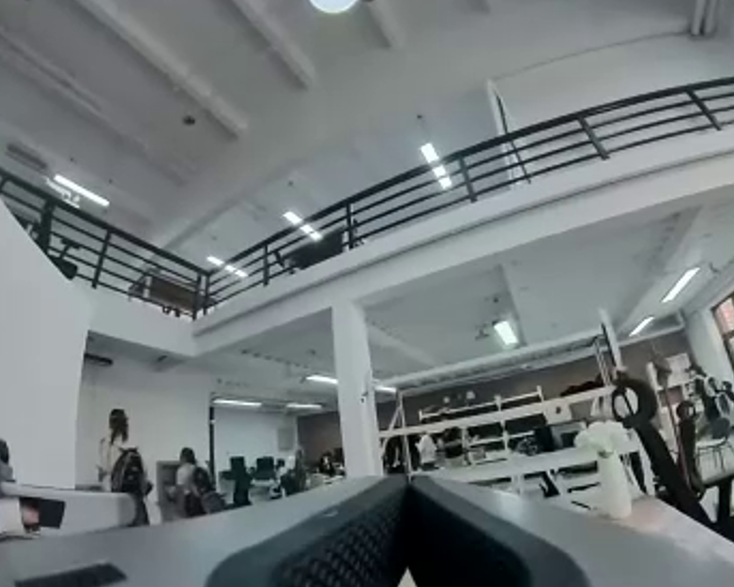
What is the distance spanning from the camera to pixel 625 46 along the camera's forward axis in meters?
2.659

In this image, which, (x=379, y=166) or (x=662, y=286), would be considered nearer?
(x=662, y=286)

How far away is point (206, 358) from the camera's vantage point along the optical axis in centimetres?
441.2

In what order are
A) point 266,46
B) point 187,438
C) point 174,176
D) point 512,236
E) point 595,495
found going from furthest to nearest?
point 174,176
point 187,438
point 266,46
point 512,236
point 595,495

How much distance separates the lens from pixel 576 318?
170.33 inches

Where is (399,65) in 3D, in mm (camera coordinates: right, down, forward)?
(364, -3189, 4022)

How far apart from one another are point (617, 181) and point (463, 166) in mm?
1479

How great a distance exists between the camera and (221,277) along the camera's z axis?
452.1 centimetres

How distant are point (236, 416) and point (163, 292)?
252.7 cm

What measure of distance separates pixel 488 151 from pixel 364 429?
2.951 metres

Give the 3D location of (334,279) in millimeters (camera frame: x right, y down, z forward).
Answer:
(-315, -136, 3163)

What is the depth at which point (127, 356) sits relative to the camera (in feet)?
13.704

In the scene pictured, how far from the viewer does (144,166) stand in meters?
5.081

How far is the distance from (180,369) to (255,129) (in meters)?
4.035

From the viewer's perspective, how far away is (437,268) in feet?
8.638

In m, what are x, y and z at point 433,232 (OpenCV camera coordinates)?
(0.554, -0.524, 2.679)

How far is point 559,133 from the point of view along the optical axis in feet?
8.817

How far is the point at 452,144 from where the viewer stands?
4.565 m

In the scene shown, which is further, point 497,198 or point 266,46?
point 266,46

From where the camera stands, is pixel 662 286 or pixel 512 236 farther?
pixel 662 286

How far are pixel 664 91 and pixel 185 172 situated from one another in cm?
693.0

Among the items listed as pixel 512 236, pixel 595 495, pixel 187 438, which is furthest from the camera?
pixel 187 438

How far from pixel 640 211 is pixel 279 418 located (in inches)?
246.15
